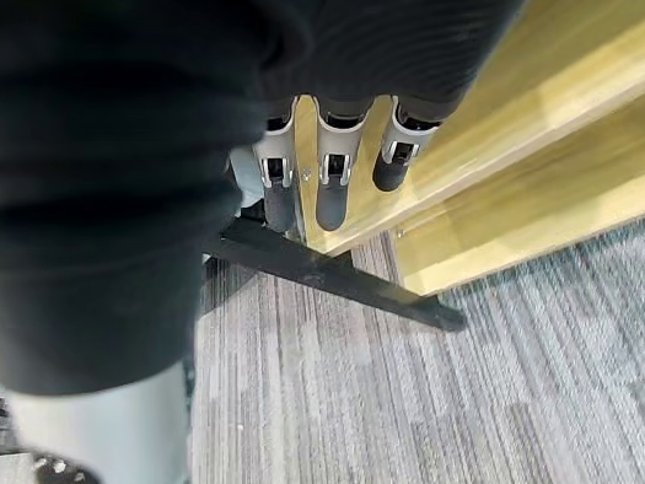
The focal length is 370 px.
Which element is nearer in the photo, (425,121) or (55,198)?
(55,198)

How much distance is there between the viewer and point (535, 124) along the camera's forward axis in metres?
0.24

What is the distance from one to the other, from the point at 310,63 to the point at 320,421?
67.0 centimetres

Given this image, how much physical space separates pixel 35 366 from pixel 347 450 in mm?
628

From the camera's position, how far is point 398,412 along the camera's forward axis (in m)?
0.55

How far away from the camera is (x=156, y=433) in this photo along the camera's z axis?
0.06 m

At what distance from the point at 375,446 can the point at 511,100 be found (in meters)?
0.51

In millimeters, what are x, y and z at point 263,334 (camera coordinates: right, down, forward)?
(-129, 203, 803)

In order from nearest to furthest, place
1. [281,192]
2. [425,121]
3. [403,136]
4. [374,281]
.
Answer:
[425,121] → [403,136] → [281,192] → [374,281]

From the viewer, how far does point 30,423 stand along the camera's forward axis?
0.167ft

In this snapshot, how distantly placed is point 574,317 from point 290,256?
1.171 ft

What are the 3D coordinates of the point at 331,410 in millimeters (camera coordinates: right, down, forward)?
(14, 288, 630)

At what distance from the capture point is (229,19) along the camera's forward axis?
46 mm

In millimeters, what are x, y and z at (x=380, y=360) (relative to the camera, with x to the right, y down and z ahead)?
(91, 190, 594)

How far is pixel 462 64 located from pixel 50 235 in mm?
70

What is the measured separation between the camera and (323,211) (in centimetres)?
17.8

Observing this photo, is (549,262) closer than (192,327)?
No

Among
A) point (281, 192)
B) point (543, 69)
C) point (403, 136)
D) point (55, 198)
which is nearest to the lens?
point (55, 198)

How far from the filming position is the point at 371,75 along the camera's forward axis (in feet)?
0.22

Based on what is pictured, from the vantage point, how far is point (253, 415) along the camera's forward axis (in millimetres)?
756

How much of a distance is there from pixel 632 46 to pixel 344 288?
0.830 ft

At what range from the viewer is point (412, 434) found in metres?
0.52

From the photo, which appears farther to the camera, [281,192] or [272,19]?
[281,192]
